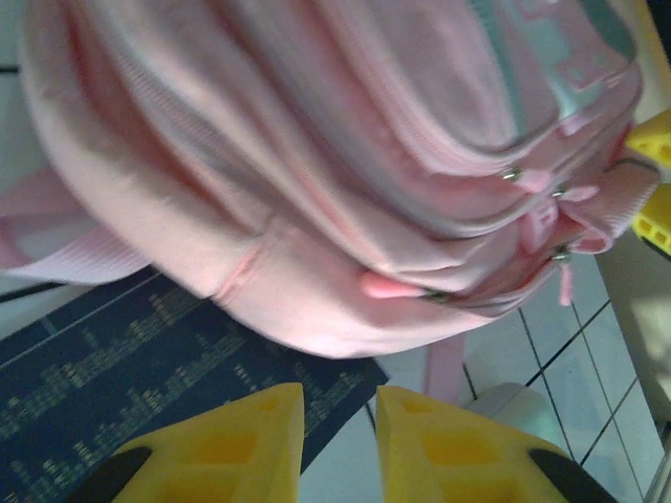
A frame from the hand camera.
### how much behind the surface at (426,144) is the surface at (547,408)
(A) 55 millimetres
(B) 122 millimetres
(B)

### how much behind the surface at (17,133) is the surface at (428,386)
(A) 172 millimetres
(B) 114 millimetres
(B)

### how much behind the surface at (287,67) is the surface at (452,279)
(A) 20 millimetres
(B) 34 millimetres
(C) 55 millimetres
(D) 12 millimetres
(B)

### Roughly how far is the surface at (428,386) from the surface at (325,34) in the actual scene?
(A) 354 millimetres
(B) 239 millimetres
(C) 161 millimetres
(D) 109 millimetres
(B)

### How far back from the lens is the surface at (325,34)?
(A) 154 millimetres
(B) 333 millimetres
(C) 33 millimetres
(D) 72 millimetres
(A)

